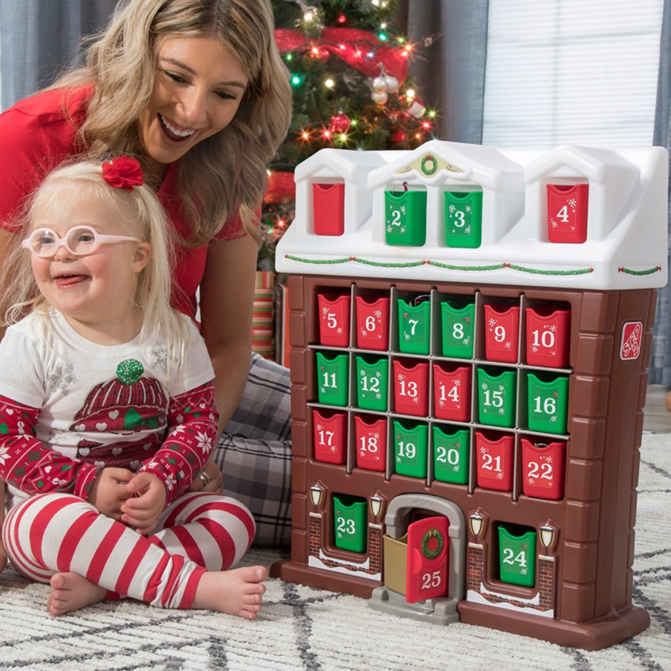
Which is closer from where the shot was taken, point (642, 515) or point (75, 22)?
point (642, 515)

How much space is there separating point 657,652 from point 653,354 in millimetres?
2456

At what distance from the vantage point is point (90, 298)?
1205 millimetres

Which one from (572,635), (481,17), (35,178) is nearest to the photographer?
(572,635)

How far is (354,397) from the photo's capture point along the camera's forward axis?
122 cm

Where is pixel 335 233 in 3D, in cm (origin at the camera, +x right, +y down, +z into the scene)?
(0, -13, 123)

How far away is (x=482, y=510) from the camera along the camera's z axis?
1136 millimetres

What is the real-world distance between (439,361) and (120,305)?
415mm

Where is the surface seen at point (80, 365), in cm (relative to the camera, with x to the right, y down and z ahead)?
(-32, 4, 122)

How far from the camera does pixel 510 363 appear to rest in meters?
1.10

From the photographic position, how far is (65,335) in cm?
123

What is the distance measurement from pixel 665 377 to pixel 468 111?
1201 millimetres

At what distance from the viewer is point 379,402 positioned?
3.94ft

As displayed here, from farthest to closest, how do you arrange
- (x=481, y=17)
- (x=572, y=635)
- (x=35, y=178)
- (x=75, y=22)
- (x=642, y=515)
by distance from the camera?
(x=481, y=17) → (x=75, y=22) → (x=642, y=515) → (x=35, y=178) → (x=572, y=635)

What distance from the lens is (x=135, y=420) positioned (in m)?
1.25

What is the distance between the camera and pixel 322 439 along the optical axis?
1249mm

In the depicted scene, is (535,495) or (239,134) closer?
(535,495)

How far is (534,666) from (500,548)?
0.16m

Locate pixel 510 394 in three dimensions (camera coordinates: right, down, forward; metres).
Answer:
(0.20, 0.07, 1.11)

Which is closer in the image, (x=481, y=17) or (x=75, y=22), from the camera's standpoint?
(x=75, y=22)

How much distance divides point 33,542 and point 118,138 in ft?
1.83

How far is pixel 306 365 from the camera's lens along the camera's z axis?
125cm

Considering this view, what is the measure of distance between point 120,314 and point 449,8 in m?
2.70
